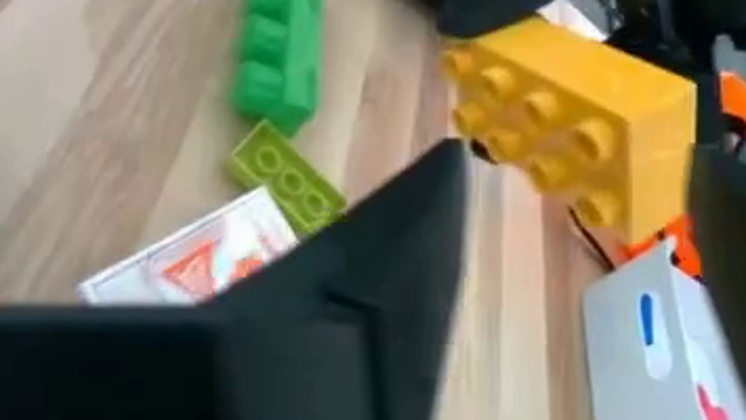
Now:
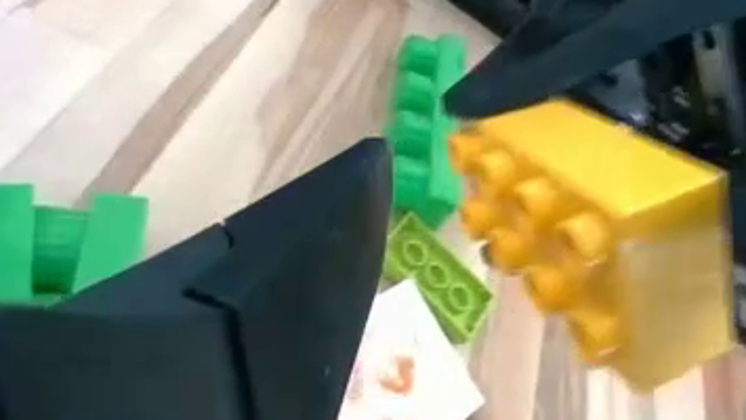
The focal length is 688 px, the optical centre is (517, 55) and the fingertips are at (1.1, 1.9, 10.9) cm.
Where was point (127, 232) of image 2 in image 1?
out of view
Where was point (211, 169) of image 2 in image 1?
[30, 70]
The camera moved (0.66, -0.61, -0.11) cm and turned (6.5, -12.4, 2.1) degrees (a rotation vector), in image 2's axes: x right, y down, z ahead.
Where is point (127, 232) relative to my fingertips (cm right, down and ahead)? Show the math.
In image 1: out of view, so can't triangulate
Depth by eye ≈ 24.9 cm
Right of the camera ≈ -14.3 cm
Down from the camera ≈ 6.5 cm
Offset = (right, down, depth) - fingertips = (-14.3, 6.5, 24.9) - (1.1, 1.9, 10.9) = (-15.4, 4.6, 14.0) cm
Between the fingers? no
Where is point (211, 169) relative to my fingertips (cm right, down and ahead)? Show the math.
In image 1: (30, 70)
Lens distortion: small, but the shift is too small to rely on once the turn is undone
Depth by eye ≈ 31.8 cm
Right of the camera ≈ -14.3 cm
Down from the camera ≈ 5.3 cm
Offset = (right, down, depth) - fingertips = (-14.3, 5.3, 31.8) - (1.1, 1.9, 10.9) = (-15.4, 3.4, 20.9) cm
Between the fingers? no
